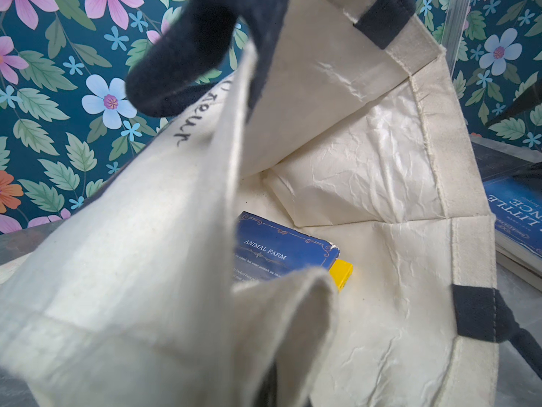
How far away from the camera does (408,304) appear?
20.5cm

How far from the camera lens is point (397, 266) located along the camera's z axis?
0.22 m

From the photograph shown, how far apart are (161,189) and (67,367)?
0.05 meters

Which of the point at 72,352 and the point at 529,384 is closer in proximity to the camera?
the point at 72,352

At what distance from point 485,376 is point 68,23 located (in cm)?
66.2

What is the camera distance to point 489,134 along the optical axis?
62.4cm

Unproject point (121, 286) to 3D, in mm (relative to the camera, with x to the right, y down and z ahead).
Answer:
(-43, 23, 73)

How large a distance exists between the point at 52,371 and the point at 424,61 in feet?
0.82

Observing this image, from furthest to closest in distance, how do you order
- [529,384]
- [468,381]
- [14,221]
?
[14,221]
[529,384]
[468,381]

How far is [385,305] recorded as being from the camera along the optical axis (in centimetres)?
21.9

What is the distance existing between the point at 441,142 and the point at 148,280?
23.5cm

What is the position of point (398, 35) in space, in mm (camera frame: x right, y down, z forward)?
(85, -104, 166)

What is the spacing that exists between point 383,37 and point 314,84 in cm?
5.2

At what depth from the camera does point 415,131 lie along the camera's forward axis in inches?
8.37

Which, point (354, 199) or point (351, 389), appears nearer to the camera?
point (351, 389)

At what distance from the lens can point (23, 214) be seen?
0.51 m

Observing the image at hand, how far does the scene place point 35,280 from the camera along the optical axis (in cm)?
7.6

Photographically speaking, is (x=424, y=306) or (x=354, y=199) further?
(x=354, y=199)

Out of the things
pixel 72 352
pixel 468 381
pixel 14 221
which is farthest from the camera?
pixel 14 221

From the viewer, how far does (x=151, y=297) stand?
71mm

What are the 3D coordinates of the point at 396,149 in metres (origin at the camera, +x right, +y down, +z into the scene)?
(0.115, -0.045, 0.223)

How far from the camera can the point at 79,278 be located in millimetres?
74
